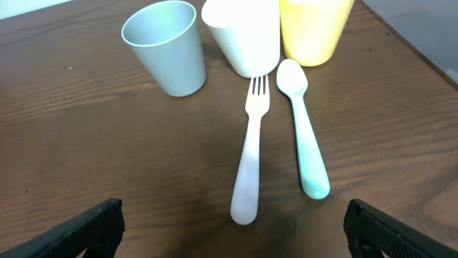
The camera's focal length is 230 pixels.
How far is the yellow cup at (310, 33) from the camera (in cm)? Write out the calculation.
Actual size ≈ 6.0 cm
Opposite edges: (282, 33), (340, 33)
Apparent size = 340 − 282 = 58 px
Distance from the camera = focal length × actual size ÷ apparent size = 230 × 6.0 ÷ 58 = 23.8 cm
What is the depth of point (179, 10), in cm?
25.1
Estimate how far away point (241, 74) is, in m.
0.28
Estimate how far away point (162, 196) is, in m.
0.21
